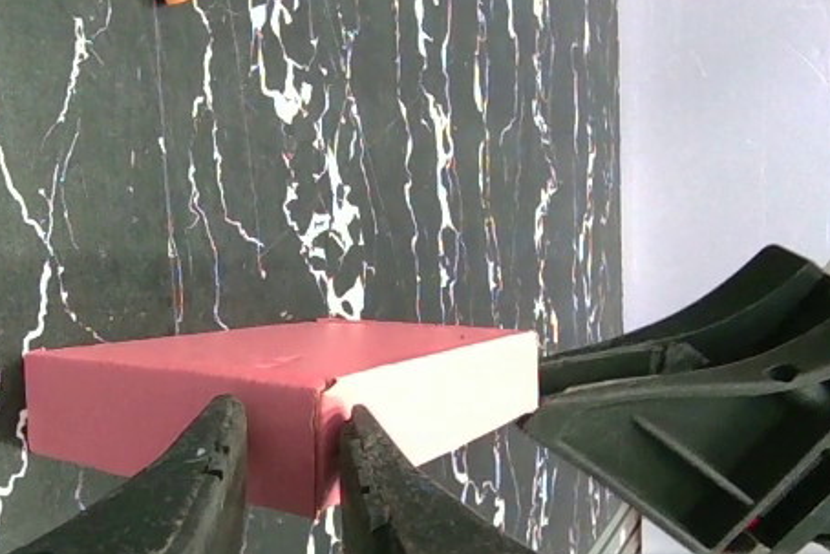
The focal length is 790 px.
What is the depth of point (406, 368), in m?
0.166
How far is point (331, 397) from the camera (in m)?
0.142
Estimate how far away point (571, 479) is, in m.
0.586
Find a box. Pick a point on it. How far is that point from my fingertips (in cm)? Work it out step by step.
Where the fingertips would meet: at (287, 416), depth ≈ 14.9 cm
Box: at (271, 397), depth ≈ 14.3 cm
Forward = object depth - fingertip depth = 14.3 - 14.9 = -0.6 cm
Right of the fingertips ≈ -0.3 cm
Down from the fingertips ≈ -0.4 cm
Straight-line distance = sqrt(forward^2 + right^2 + down^2) = sqrt((-0.6)^2 + (-0.3)^2 + (-0.4)^2) = 0.8 cm
